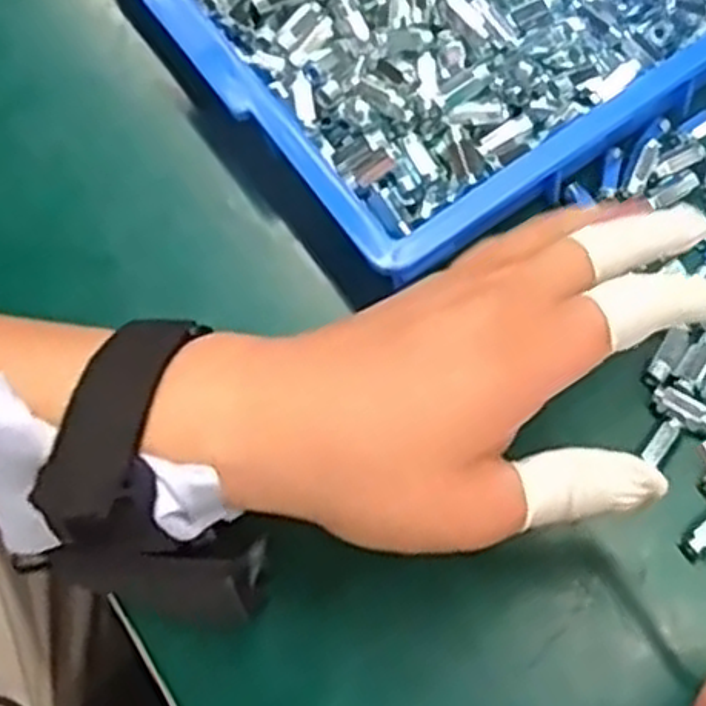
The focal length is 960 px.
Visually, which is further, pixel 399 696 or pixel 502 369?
pixel 399 696

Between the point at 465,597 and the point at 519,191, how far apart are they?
0.154 m

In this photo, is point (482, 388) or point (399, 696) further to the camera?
point (399, 696)

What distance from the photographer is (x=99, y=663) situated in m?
0.580

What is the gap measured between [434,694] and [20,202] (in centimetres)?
27.5

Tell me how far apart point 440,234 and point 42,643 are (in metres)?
0.322

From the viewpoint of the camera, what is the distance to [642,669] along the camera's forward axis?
1.138ft

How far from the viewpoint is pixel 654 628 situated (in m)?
0.351

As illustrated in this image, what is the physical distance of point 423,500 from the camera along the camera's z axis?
0.970 feet

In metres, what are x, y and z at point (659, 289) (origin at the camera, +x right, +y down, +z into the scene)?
(0.103, -0.021, 0.310)

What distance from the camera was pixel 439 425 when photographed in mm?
291

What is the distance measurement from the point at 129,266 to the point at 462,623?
0.674 ft

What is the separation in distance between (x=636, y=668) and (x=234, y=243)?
0.233 meters

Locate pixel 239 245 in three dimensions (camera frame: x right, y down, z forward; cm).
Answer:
(-4.8, -4.9, 42.8)

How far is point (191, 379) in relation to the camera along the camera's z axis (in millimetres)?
306

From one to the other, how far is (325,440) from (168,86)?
0.819ft

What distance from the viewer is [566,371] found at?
0.981 feet

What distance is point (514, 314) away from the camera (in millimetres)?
301

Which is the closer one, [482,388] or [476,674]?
[482,388]

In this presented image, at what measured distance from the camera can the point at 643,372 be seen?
378 mm

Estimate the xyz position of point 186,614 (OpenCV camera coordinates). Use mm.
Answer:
(-52, 84, 356)
